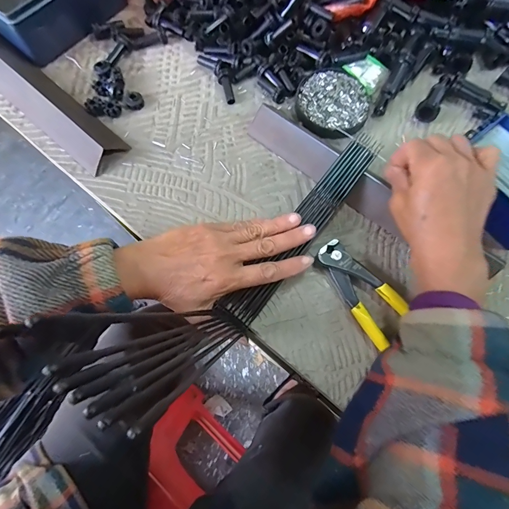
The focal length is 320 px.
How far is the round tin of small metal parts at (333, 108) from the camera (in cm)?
36.5
